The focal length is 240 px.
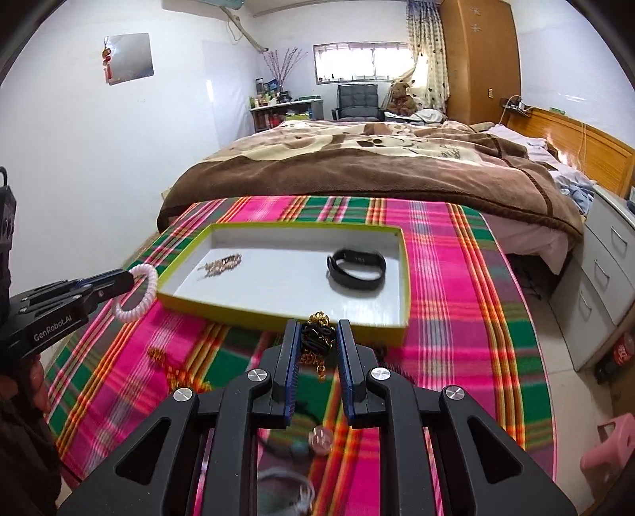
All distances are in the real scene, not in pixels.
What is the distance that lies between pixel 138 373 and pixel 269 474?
0.172 meters

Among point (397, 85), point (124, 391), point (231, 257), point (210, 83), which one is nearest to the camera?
point (124, 391)

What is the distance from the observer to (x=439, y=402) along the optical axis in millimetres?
62

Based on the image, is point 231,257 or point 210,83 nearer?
point 231,257

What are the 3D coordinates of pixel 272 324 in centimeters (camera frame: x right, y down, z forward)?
(-3.9, 5.2, 21.2)

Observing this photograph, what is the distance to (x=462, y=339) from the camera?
0.624 ft

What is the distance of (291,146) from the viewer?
3.100 ft

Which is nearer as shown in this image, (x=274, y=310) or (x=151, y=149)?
(x=274, y=310)

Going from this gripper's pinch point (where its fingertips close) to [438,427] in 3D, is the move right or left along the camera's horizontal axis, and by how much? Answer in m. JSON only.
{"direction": "right", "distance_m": 0.037}

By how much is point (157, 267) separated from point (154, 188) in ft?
4.698

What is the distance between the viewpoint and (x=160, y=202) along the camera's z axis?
1.417m

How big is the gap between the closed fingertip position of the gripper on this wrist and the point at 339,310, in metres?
0.110

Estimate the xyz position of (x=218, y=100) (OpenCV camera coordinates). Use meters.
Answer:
(-0.904, -1.543, 1.756)

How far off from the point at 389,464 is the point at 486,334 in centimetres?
21.1

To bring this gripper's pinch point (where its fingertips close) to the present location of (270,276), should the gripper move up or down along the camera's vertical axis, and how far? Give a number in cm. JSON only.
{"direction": "up", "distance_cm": 2.4}

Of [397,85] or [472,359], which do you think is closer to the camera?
[472,359]

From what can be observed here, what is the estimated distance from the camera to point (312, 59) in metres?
2.099

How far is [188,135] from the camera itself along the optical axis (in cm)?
154.4

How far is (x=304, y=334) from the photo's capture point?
4.64 inches

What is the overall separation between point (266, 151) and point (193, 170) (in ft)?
1.020

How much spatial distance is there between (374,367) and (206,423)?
61 mm

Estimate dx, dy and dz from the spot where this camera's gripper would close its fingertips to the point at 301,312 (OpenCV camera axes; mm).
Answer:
(-15, 9, 109)

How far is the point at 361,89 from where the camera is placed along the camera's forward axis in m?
2.149

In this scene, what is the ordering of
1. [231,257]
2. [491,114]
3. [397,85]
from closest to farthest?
[231,257] → [491,114] → [397,85]

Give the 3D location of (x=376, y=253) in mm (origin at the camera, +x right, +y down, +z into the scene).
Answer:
(68, -14, 272)

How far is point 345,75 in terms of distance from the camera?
2211 millimetres

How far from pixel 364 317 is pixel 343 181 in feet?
1.887
